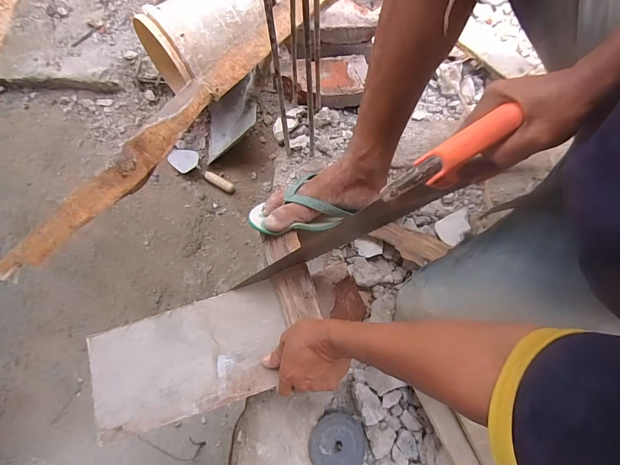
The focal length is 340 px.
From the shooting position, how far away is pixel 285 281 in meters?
0.51

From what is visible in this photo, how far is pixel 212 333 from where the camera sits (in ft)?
1.65

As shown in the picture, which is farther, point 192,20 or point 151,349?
point 192,20

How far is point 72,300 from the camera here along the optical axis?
1005 millimetres

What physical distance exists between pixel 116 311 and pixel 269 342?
71.8 cm

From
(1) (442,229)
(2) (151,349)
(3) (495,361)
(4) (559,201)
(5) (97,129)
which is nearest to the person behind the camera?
(3) (495,361)

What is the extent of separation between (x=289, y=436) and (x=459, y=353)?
34.4cm

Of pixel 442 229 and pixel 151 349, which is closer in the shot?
pixel 151 349

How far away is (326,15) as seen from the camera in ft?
2.11

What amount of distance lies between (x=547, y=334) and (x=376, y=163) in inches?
13.26

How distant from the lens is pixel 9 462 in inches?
34.07

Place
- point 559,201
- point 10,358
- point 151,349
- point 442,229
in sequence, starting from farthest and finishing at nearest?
point 10,358
point 442,229
point 151,349
point 559,201

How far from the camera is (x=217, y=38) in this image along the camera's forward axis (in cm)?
96.9

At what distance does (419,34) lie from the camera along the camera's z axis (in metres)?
0.39

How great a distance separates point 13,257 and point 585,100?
674 millimetres

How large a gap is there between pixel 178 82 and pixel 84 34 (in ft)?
1.59

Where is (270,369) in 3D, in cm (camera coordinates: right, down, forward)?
(-5.5, 19.3, 48.3)

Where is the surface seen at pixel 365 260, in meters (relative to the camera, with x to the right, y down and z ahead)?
(0.097, 0.050, 0.602)

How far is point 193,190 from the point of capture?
1.15m

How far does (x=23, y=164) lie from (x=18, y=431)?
2.606 ft

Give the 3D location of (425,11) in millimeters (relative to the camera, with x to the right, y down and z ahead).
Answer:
(125, -239, 371)

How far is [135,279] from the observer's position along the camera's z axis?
104.6 cm

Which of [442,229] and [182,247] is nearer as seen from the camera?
[442,229]
